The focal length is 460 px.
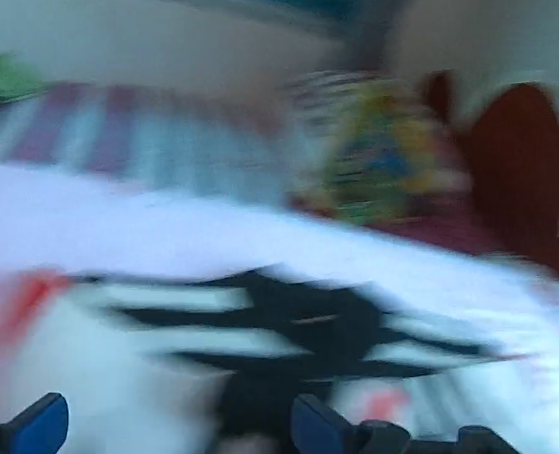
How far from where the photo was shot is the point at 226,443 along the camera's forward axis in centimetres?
22.4

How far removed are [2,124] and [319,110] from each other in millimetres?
994

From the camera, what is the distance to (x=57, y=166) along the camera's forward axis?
3.230 feet

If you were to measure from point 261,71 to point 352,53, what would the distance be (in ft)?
1.25

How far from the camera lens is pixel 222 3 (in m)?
1.62

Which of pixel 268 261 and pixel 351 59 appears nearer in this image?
pixel 268 261

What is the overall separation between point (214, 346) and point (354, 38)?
1.74 m

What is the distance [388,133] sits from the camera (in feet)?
4.35

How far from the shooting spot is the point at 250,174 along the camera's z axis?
1252 mm

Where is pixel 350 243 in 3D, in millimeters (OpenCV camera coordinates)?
(80, 17, 507)

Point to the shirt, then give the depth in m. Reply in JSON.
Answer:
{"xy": [133, 404], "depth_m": 0.226}

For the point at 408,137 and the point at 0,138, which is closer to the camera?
the point at 0,138

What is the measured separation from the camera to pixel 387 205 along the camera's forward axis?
51.03 inches

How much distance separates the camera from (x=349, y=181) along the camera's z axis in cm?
132.5

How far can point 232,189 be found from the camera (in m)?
1.14

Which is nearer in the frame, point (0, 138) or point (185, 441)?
point (185, 441)

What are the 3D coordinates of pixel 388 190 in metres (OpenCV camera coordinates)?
(0.315, -0.108, 1.299)

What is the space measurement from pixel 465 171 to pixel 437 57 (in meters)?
0.62
